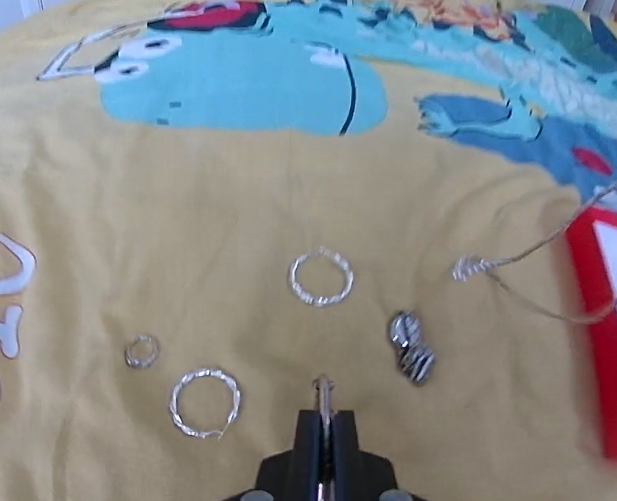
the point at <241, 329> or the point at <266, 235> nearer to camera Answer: the point at <241, 329>
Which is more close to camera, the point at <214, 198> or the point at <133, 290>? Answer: the point at <133, 290>
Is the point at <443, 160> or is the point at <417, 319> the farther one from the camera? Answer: the point at <443, 160>
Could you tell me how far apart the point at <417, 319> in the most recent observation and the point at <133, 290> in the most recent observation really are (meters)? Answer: roughly 0.180 m
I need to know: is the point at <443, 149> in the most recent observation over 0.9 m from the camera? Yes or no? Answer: no
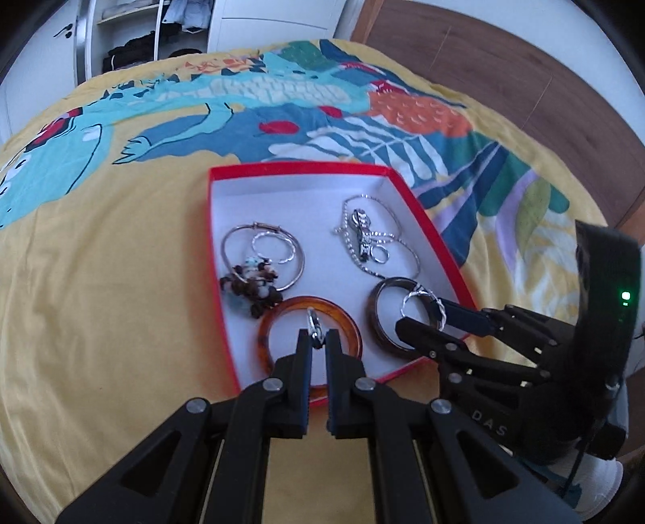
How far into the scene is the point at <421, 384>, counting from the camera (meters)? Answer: roughly 0.174 m
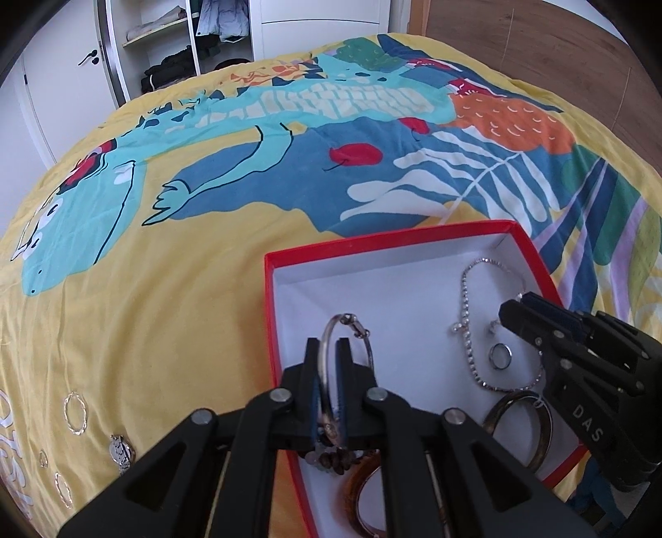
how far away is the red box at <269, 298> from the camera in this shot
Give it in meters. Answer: roughly 0.138 m
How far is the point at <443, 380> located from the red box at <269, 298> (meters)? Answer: roughly 0.122 m
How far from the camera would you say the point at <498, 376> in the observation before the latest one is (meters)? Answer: roughly 0.095 m
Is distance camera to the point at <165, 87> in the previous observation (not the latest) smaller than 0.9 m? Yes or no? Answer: yes
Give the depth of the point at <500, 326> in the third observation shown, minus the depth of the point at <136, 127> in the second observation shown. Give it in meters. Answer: -0.105 m
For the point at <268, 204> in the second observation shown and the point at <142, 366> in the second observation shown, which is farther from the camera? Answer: the point at <268, 204> in the second observation shown
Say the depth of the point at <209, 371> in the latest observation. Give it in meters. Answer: roughly 0.145 m
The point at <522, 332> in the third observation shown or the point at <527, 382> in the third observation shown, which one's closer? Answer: the point at <522, 332> in the third observation shown
